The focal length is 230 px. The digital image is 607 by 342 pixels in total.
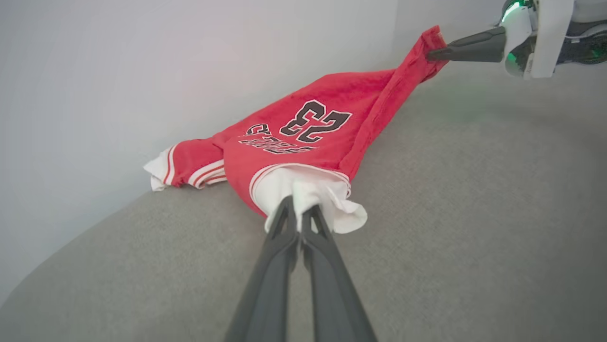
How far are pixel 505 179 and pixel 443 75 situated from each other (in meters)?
0.24

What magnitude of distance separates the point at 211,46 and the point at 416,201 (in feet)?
1.37

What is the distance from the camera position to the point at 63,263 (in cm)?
30.6

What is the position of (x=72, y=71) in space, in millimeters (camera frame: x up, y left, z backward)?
(139, 348, -335)

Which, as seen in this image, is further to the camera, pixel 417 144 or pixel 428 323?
pixel 417 144

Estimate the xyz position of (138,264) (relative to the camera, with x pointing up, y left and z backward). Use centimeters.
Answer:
(-12.8, 20.4, -28.4)

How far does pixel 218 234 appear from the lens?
29.4 centimetres

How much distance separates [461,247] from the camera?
227 mm

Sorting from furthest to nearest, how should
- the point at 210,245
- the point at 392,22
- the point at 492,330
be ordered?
the point at 392,22, the point at 210,245, the point at 492,330

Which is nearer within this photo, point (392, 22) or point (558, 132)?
point (558, 132)

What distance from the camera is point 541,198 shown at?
24.2 centimetres

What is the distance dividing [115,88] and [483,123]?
0.57m

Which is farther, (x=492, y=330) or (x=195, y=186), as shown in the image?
(x=195, y=186)

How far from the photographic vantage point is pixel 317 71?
566 mm

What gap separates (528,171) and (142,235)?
1.638 ft

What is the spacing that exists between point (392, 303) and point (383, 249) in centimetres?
5.2

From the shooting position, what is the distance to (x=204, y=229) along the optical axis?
30.2cm

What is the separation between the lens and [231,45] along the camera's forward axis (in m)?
0.43

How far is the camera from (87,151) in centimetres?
40.8

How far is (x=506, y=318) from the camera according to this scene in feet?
0.63

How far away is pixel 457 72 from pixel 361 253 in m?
0.39

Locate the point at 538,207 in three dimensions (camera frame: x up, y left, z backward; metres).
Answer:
(-0.048, -0.254, -0.237)

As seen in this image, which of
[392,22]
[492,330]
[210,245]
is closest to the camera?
[492,330]
